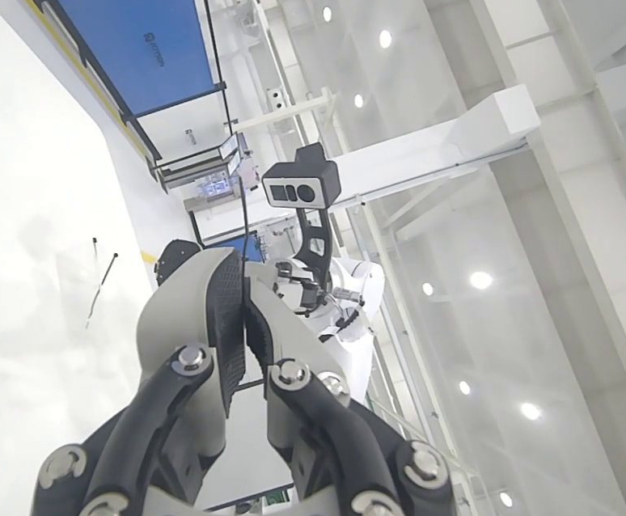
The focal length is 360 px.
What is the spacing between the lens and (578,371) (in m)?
3.443

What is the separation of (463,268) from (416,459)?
4408mm

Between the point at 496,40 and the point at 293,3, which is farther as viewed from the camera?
the point at 293,3

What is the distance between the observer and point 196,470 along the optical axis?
3.28 inches

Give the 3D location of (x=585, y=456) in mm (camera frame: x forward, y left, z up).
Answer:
(3518, -2141, -1637)

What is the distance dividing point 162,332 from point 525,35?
12.166ft

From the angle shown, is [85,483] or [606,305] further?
[606,305]

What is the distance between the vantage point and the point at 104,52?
1.800 meters

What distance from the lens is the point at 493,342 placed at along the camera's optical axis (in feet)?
13.529

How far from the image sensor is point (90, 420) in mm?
331

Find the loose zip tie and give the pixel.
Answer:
(100, 285)

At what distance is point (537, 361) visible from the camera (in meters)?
3.735

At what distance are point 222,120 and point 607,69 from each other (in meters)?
2.617

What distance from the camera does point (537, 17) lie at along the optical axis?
3084mm

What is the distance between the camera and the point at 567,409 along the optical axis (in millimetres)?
3568

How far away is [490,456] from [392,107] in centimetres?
399.5

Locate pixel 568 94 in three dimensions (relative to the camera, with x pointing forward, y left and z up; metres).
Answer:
(3.018, -1.723, 1.159)
